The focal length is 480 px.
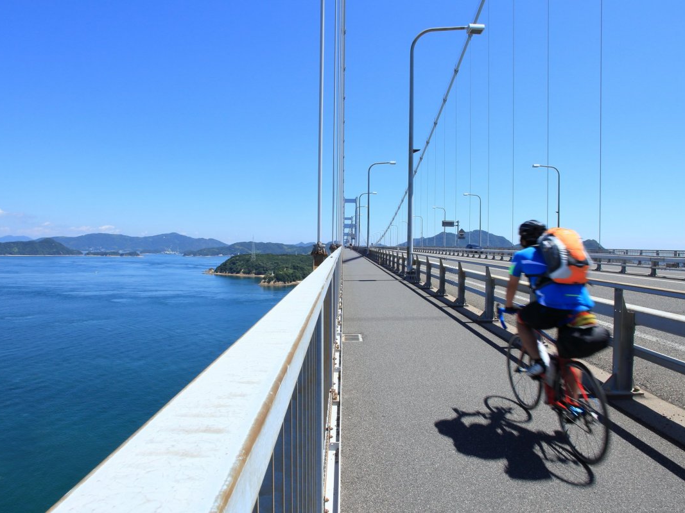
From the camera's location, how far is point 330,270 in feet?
14.3

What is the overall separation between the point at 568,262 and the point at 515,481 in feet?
4.90

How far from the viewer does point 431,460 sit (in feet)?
10.9

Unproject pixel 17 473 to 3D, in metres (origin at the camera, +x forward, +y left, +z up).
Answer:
(26.83, 17.98, -12.01)

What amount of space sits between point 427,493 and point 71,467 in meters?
29.2

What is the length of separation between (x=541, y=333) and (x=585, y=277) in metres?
0.77

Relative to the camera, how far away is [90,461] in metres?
26.4

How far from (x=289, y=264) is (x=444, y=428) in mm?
73014

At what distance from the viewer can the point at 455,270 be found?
11.0m

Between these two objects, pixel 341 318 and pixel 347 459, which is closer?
pixel 347 459

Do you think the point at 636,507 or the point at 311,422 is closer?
the point at 311,422

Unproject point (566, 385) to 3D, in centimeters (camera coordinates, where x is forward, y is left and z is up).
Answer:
(347, -162, -94)

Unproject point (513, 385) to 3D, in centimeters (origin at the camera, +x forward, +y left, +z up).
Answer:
(444, -158, -120)

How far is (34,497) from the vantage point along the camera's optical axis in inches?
910

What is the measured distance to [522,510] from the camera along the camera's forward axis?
2703 millimetres

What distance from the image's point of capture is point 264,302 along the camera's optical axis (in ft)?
205

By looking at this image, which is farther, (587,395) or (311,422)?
(587,395)

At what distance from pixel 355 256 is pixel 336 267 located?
41.3 m

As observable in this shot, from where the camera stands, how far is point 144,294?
233 feet

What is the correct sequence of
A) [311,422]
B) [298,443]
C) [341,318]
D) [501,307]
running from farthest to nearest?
1. [341,318]
2. [501,307]
3. [311,422]
4. [298,443]

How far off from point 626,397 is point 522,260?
1843 mm

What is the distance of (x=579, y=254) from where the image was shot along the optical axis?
132 inches

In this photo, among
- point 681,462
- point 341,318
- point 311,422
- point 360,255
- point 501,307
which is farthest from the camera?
point 360,255
